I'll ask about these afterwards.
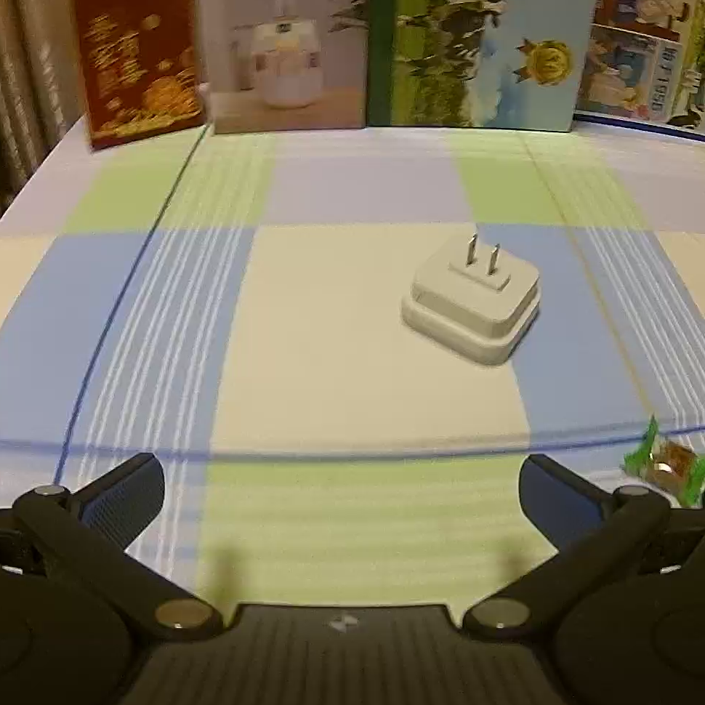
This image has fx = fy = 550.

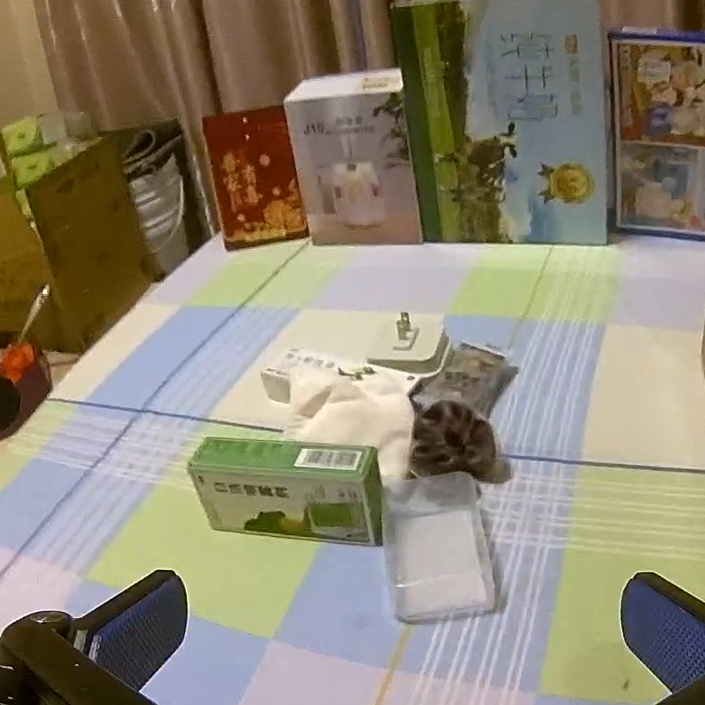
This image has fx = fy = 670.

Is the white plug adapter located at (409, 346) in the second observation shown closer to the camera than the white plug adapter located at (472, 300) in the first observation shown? No.
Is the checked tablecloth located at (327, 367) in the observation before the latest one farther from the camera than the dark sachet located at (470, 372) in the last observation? No.
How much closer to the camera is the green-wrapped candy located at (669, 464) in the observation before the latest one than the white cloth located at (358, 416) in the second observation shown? 8.7 inches.
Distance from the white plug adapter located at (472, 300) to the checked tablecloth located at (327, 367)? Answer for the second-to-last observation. 3.1 inches.
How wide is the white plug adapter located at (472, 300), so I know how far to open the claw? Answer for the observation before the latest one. 2.6 inches.
